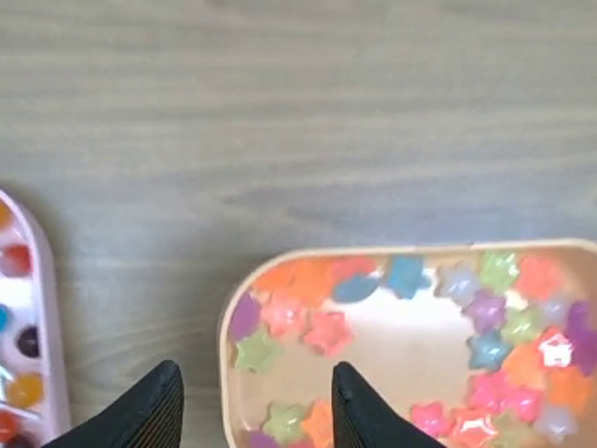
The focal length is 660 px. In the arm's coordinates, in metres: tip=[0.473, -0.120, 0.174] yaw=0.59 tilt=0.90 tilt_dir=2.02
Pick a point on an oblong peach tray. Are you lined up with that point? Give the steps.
Oblong peach tray: at (406, 345)
Where the gripper would land if lowered straight down: (209, 339)
Error right in the picture ≈ 0.093 m
Error up in the picture ≈ -0.005 m
Picture right, in the arm's axes = (cos(yaw), sin(yaw)) = (cos(0.59), sin(0.59)) = (0.831, 0.556)
Picture up, in the arm's axes = (-sin(yaw), cos(yaw)) = (-0.556, 0.831)
Move = error right * picture right + error up * picture up = 0.093 * (0.831, 0.556) + (-0.005) * (-0.556, 0.831) = (0.080, 0.048) m
Target = tip + move = (0.473, -0.120) + (0.080, 0.048) = (0.553, -0.072) m
Length of the move = sqrt(0.080^2 + 0.048^2) = 0.093 m
Lined up (within 0.02 m)? 0.093 >= 0.02, so no
